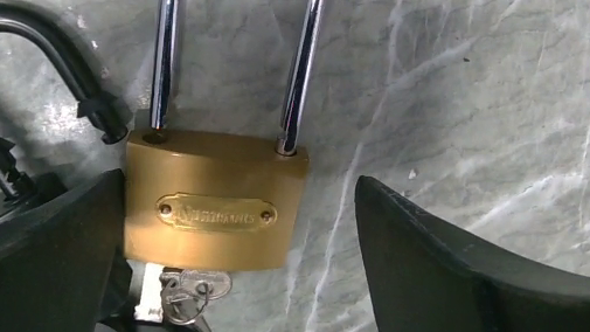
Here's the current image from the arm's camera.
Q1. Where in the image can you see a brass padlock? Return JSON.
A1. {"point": [215, 214]}

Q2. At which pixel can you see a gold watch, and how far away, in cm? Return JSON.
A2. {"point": null, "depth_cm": null}

